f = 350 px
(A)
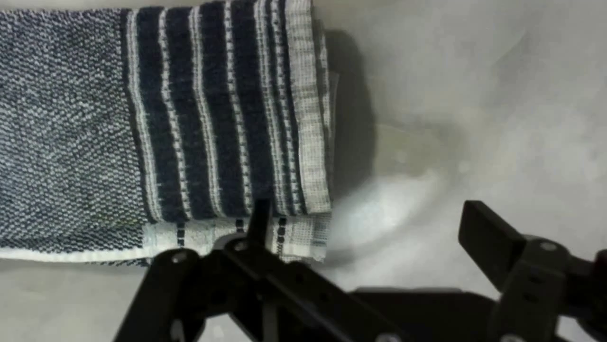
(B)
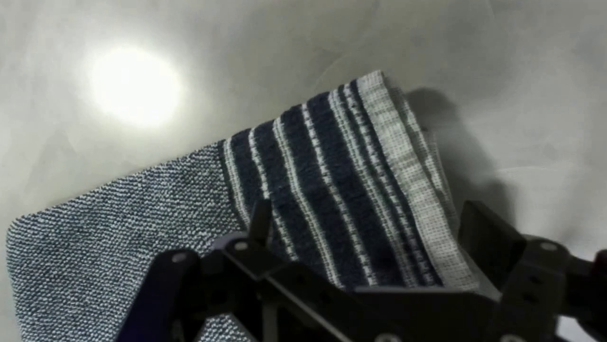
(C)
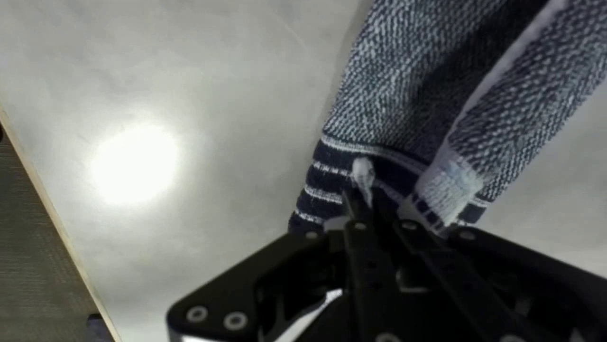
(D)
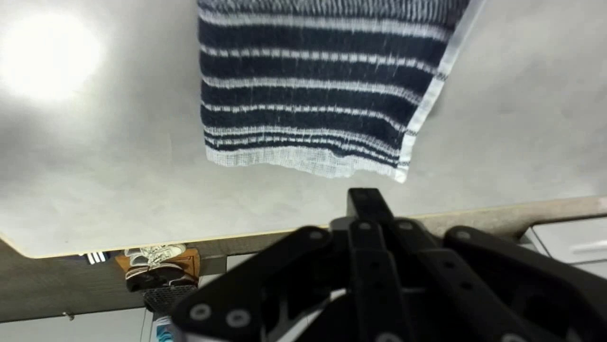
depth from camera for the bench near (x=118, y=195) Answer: approx. 0.306 metres
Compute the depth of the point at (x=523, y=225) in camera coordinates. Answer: approx. 1.648 metres
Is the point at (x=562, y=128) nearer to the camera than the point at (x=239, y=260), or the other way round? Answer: the point at (x=562, y=128)
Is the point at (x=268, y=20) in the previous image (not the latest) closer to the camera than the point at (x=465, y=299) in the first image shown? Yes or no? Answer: no
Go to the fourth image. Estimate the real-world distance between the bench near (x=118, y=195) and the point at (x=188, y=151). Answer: approx. 0.084 metres
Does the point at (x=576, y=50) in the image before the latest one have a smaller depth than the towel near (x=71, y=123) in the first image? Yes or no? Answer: yes
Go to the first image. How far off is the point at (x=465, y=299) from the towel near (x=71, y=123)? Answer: approx. 0.222 metres
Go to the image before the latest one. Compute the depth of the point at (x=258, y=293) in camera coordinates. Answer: approx. 0.094 metres
